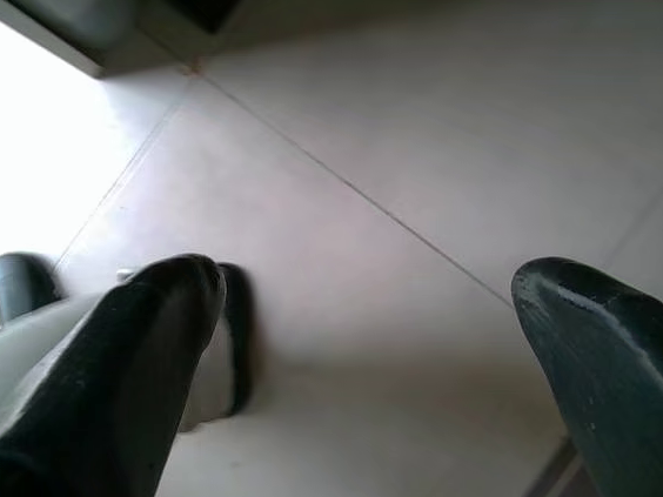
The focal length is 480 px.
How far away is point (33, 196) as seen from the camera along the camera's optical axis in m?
0.62

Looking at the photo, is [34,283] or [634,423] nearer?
[634,423]

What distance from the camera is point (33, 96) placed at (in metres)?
0.61

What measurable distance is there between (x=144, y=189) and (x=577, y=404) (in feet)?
2.04

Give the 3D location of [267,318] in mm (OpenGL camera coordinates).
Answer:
(-85, -93, -629)

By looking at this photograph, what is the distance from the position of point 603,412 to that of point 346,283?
21.80 inches

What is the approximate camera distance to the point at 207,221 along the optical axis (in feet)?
2.04

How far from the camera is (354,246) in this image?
621 mm

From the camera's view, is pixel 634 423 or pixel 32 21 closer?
pixel 634 423

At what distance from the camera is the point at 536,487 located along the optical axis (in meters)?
0.68

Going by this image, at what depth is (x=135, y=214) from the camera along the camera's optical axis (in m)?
0.62

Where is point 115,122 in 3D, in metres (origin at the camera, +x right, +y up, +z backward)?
(-0.283, 0.165, -0.611)

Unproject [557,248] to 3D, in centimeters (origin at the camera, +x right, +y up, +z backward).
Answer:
(30.4, 0.0, -62.9)

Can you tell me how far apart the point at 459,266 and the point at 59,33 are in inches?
21.73

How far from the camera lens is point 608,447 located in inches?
2.83

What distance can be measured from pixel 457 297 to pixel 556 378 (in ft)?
1.83

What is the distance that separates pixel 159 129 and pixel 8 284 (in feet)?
0.89

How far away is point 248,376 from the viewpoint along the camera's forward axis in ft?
2.09

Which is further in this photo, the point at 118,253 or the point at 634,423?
the point at 118,253

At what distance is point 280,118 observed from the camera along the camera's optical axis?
0.61 m

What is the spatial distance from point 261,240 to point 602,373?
567mm
